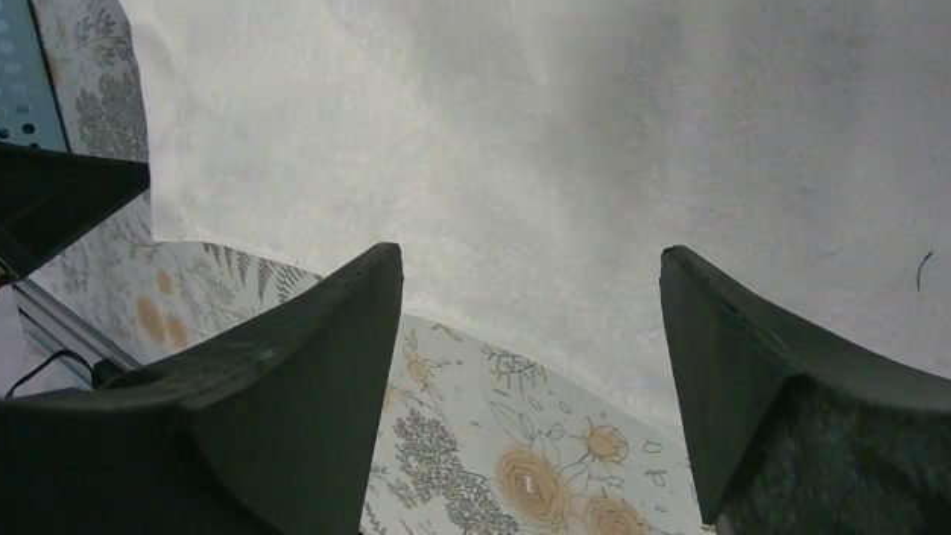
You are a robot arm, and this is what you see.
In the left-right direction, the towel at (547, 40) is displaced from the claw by 5 mm to the right.
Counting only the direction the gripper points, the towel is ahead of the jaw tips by 98 mm.
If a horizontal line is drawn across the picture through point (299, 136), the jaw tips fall below it.
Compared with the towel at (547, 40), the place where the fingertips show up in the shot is lower.
